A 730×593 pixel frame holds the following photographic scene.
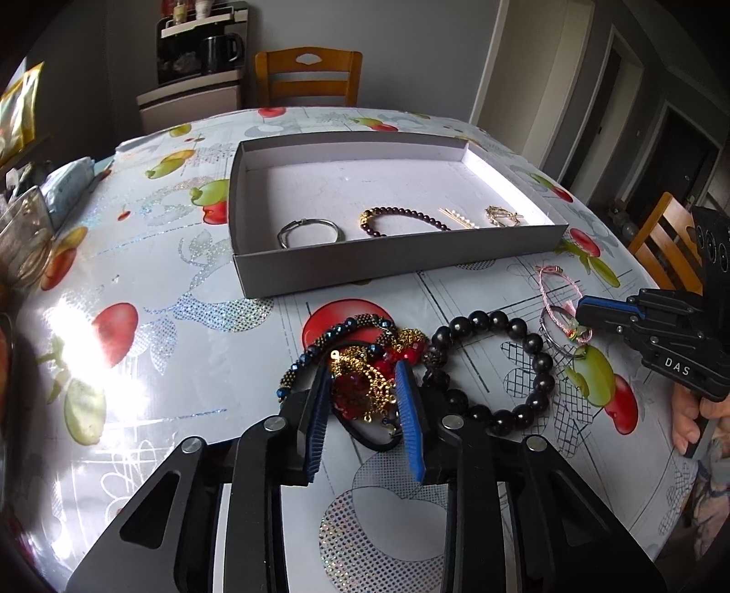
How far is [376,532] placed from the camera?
94 mm

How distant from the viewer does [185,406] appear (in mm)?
117

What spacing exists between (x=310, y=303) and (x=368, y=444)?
0.297 feet

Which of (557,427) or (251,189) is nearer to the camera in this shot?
(557,427)

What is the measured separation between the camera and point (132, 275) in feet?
0.538

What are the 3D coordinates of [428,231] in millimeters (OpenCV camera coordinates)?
(54, -60, 229)

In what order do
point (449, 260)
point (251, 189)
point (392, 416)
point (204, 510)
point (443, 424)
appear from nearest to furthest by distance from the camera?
point (204, 510) → point (443, 424) → point (392, 416) → point (449, 260) → point (251, 189)

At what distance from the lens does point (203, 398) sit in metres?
0.123

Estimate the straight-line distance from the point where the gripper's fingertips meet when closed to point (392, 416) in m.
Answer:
0.025

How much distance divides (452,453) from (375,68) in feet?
5.093

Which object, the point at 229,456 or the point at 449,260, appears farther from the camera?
the point at 449,260

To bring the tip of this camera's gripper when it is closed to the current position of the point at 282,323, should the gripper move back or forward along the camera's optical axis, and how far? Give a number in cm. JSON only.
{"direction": "forward", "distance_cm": 2.9}

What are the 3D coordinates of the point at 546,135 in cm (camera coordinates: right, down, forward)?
(148.1, -135.9, 164.1)

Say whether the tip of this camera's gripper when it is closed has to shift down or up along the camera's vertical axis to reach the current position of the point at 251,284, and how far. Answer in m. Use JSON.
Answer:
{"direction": "up", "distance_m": 0.044}

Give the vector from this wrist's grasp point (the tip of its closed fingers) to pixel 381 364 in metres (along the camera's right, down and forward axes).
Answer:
(0.009, -0.003, 0.011)

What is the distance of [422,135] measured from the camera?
0.305m

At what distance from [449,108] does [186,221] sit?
1.678 meters

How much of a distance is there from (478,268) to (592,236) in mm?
267

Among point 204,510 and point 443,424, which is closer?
point 204,510

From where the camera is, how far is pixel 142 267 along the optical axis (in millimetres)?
171

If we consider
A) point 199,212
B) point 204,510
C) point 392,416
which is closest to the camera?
point 204,510

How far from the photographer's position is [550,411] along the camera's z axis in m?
0.138

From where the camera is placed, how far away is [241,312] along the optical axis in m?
0.160

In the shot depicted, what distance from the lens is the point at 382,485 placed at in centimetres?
10.9

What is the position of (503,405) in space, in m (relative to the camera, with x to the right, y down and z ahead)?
(0.080, 0.060, 0.140)

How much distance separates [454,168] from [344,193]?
0.173 m

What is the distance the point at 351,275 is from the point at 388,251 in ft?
0.090
